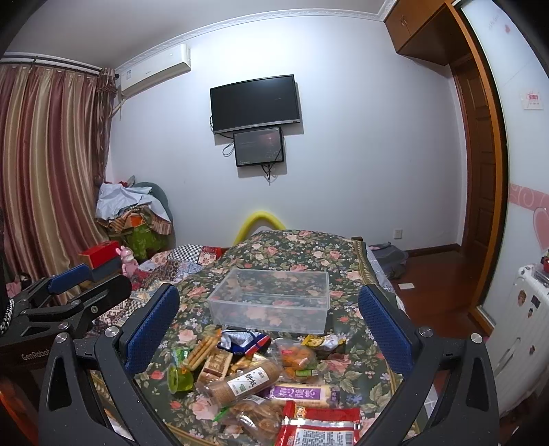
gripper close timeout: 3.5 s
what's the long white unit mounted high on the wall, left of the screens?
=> It's a wall-mounted air conditioner.
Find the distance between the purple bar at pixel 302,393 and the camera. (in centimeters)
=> 24.4
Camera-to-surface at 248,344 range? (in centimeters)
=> 33.5
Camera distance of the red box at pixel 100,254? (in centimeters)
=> 98.0
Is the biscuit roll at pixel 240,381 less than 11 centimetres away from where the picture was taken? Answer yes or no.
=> No
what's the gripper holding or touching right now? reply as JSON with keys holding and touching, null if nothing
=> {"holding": null, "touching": null}
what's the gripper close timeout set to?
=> The gripper close timeout is 3.5 s.
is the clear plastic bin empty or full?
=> looks empty
